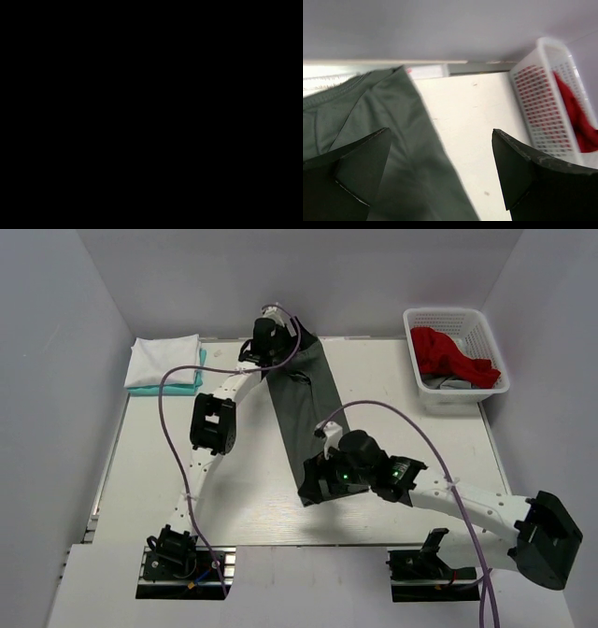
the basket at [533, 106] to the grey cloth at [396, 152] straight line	13.4in.
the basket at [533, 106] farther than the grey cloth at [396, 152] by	7.8in.
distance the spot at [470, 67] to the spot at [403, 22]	8.8in.
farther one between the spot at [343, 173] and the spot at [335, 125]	The spot at [335, 125].
